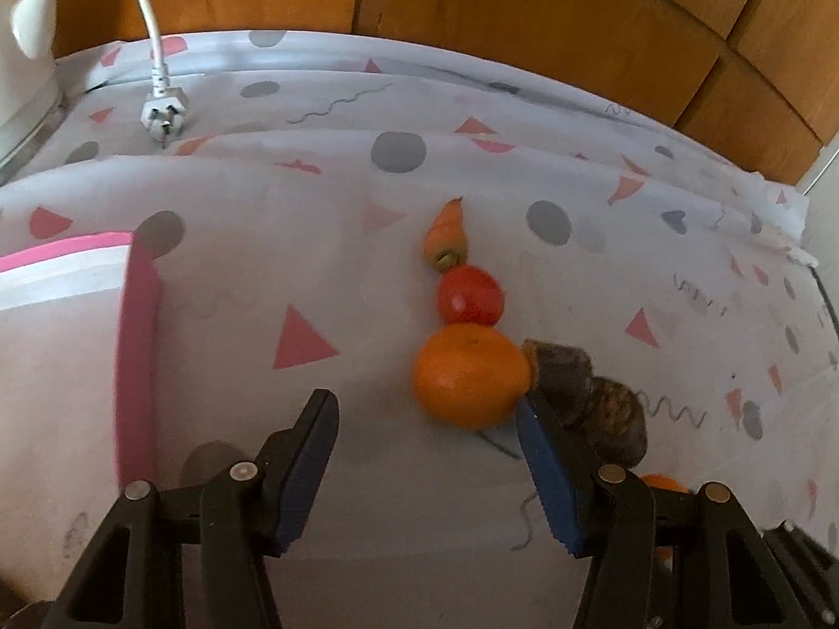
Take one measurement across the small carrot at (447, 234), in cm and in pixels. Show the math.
True size ≈ 2.1 cm
Edge pixels: (423, 238), (466, 232)
Size in pixels = √((466 − 423)² + (238 − 232)²) = 43 px
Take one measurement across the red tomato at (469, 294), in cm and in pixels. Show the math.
True size ≈ 2.9 cm
Edge pixels: (436, 293), (504, 296)
Size in pixels = √((504 − 436)² + (296 − 293)²) = 68 px
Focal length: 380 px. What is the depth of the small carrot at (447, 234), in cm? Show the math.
Depth = focal length × true size ÷ size in pixels = 380 × 2.1 ÷ 43 = 18.6 cm
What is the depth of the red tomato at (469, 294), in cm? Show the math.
Depth = focal length × true size ÷ size in pixels = 380 × 2.9 ÷ 68 = 16.2 cm
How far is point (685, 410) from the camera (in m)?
0.172
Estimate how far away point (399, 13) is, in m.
0.263
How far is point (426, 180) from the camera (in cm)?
20.8
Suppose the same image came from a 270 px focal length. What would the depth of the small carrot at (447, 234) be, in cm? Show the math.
Depth = focal length × true size ÷ size in pixels = 270 × 2.1 ÷ 43 = 13.2 cm
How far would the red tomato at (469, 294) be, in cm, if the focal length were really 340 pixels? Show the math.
Depth = focal length × true size ÷ size in pixels = 340 × 2.9 ÷ 68 = 14.5 cm
